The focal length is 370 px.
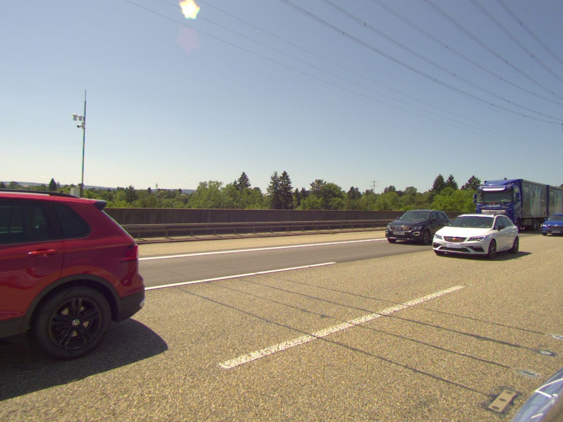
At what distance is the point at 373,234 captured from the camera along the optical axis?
2288 cm

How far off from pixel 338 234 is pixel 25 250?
2023cm

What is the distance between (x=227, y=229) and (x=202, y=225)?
8.60 ft

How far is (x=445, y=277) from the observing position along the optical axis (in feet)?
28.2

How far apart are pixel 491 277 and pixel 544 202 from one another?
30.5 meters

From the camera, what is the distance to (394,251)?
13.9m

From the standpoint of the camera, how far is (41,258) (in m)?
3.30

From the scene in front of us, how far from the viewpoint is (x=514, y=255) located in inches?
521

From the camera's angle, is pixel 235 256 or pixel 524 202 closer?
pixel 235 256

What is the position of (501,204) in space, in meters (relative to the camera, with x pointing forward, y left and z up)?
(28.44, -16.01, 0.46)

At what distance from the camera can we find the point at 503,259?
12110 mm

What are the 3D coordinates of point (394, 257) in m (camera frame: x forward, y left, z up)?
(11.97, -3.55, -1.41)

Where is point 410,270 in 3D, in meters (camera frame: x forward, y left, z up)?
(9.42, -3.15, -1.42)

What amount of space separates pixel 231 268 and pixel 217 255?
280cm

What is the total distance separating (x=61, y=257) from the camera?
11.2ft

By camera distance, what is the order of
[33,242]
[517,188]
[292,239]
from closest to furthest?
[33,242] → [292,239] → [517,188]

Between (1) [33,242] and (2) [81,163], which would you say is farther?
(2) [81,163]

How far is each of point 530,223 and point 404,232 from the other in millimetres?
19641

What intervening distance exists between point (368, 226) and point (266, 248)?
662 inches

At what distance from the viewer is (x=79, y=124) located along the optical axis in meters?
14.1

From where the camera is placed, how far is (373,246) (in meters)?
15.6

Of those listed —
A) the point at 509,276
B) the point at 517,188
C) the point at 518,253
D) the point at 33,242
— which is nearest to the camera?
the point at 33,242

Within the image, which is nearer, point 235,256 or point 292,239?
point 235,256
